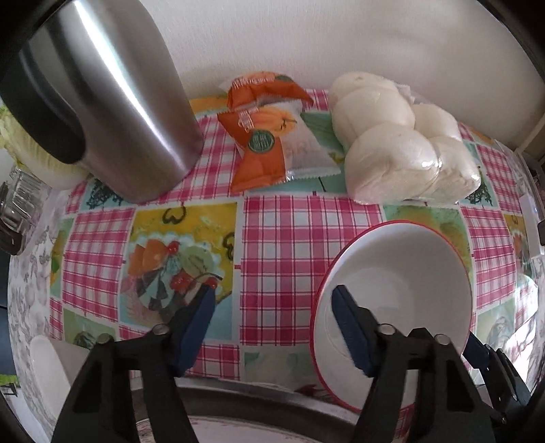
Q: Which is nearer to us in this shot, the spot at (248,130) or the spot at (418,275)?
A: The spot at (418,275).
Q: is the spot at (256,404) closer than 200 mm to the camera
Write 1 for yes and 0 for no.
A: 1
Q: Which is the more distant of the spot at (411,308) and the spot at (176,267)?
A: The spot at (176,267).
